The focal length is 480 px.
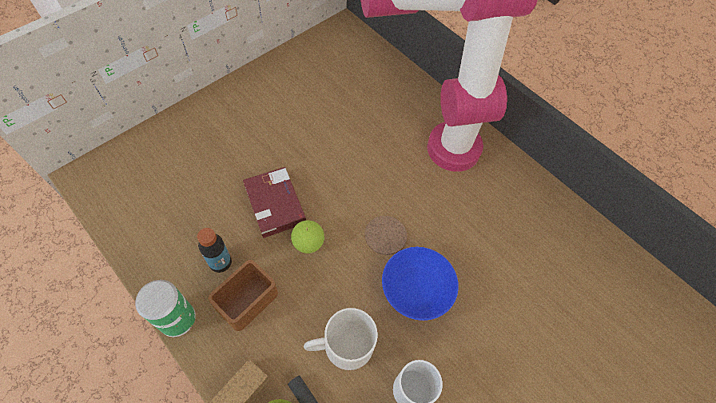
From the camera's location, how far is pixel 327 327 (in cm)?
79.3

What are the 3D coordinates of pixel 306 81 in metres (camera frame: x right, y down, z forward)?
(-0.126, -0.293, 1.158)

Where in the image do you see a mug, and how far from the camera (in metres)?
[348, 339], 0.858 metres

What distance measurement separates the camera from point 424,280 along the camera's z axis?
92.0 cm

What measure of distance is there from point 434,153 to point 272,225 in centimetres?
38.1

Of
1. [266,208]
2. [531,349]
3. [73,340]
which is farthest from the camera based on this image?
[73,340]

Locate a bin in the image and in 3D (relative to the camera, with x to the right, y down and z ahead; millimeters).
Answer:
(244, 294), at (-213, 174, 890)

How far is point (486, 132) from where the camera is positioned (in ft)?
3.64

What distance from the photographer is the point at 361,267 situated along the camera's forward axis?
93.1 centimetres

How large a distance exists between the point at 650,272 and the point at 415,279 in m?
0.48

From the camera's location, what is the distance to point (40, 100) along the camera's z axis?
0.87 m

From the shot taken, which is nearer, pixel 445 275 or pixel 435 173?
pixel 445 275

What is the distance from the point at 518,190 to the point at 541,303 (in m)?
0.25

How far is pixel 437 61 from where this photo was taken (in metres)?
1.14

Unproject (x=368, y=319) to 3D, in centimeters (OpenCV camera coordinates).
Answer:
(1.8, 20.2, 81.3)

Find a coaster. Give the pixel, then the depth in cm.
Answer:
(385,235), 96.3 cm

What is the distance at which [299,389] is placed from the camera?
0.79 m

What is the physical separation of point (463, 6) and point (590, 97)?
193.3 cm

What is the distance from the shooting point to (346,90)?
115.0 cm

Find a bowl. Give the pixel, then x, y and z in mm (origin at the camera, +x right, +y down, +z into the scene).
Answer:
(419, 283), at (119, 158, 917)

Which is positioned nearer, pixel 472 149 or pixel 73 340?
pixel 472 149
